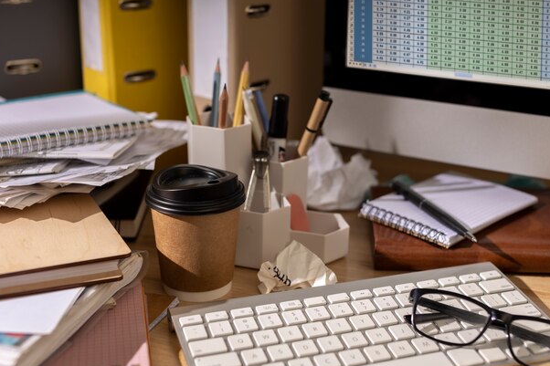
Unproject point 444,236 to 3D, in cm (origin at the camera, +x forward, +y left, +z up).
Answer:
(78, -18, -6)

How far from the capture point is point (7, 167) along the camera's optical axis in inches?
30.5

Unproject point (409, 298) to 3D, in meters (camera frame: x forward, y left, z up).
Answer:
(0.66, -0.12, -0.10)

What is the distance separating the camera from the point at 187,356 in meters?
0.58

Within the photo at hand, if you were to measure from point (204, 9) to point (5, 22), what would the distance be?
0.27 meters

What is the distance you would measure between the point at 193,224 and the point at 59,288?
0.13 meters

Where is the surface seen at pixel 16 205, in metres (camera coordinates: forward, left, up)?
(0.72, 0.25, -0.02)

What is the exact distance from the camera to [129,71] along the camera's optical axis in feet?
3.30

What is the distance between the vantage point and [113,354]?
1.88 feet

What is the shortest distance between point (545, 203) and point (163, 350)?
50cm

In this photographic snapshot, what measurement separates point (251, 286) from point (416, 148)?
29 cm

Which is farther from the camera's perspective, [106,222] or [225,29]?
[225,29]

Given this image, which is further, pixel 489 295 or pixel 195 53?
pixel 195 53

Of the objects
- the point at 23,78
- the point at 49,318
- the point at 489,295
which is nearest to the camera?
the point at 49,318

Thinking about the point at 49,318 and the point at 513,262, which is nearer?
the point at 49,318

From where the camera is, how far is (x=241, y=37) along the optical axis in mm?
936

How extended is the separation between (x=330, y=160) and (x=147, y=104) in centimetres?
27

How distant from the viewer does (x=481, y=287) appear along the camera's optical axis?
70 cm

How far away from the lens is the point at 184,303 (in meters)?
0.71

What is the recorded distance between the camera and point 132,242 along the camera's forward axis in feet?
2.75

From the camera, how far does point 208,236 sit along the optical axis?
68 centimetres

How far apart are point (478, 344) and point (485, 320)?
3 centimetres

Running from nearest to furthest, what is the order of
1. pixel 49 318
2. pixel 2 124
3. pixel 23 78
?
pixel 49 318 → pixel 2 124 → pixel 23 78
